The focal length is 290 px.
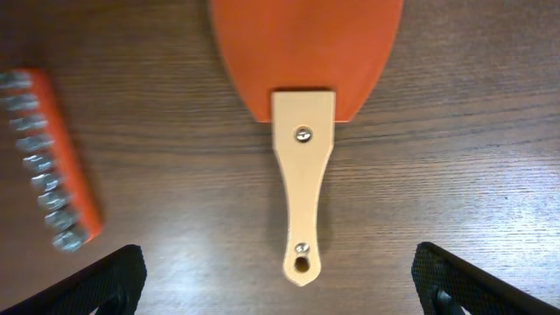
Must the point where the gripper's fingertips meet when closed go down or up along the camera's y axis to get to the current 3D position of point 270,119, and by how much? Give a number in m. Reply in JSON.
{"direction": "up", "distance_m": 0.056}

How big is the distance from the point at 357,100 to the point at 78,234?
20.0 cm

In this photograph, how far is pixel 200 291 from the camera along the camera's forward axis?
22.0 cm

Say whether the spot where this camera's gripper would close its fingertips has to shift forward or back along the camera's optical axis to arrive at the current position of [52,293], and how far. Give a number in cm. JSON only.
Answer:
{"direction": "back", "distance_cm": 3.3}

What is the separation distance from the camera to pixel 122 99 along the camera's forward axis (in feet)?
0.59

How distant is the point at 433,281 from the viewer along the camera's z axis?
0.274 ft

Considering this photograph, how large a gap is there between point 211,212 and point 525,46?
213 millimetres

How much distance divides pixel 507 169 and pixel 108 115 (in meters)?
0.26

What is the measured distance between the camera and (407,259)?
198 millimetres

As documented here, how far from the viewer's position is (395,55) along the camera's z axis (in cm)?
16.1

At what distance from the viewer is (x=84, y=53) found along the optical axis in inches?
6.86

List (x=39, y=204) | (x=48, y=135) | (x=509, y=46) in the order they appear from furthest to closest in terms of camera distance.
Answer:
(x=39, y=204), (x=48, y=135), (x=509, y=46)

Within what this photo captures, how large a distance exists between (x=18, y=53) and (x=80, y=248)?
0.14 metres

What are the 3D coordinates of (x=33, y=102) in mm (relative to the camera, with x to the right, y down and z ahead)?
(-151, -34, 171)

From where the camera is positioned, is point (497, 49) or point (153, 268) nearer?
point (497, 49)

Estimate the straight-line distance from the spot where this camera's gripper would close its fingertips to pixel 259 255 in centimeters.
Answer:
11.8

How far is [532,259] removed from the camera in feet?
0.62

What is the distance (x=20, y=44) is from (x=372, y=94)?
21.9cm

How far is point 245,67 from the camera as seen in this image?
0.15m

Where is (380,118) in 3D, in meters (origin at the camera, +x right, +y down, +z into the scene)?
(0.060, -0.024, 0.172)

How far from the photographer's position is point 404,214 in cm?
18.8

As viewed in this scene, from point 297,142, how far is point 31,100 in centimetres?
16.3

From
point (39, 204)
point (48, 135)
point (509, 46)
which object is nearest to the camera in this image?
point (509, 46)

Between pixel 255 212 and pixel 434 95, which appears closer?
pixel 434 95

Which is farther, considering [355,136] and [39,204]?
[39,204]

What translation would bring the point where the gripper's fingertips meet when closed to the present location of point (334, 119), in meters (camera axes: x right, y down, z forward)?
(0.031, -0.055, 0.064)

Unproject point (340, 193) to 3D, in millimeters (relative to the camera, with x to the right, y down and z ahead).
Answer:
(39, 23, 187)
